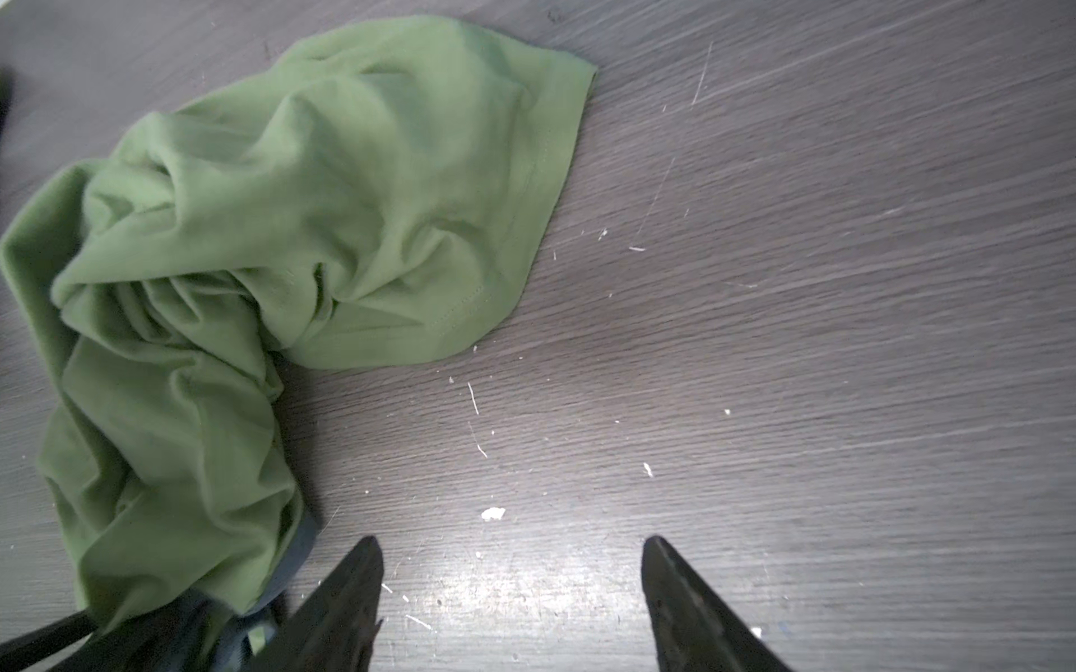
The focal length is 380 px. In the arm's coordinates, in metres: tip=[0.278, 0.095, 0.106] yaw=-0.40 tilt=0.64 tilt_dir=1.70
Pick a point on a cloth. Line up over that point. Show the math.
Cloth: pixel (319, 218)
Where the gripper would land: (584, 462)
Offset right in the picture ≈ -0.109 m
Offset up in the picture ≈ 0.107 m
Picture right, in the arm's axes = (cos(yaw), sin(yaw)) = (cos(-0.40), sin(-0.40)) = (0.921, -0.389)
Picture up, in the arm's axes = (-sin(yaw), cos(yaw)) = (0.389, 0.921)
Move = offset right × picture right + offset up × picture up = -0.109 × (0.921, -0.389) + 0.107 × (0.389, 0.921) = (-0.059, 0.141) m
Target = tip + move = (0.278, 0.095) + (-0.059, 0.141) = (0.219, 0.236) m
Length of the move = √((-0.059)² + 0.141²) = 0.153 m
Lined up before moving (within 0.02 m)? 0.153 ≥ 0.02, so no
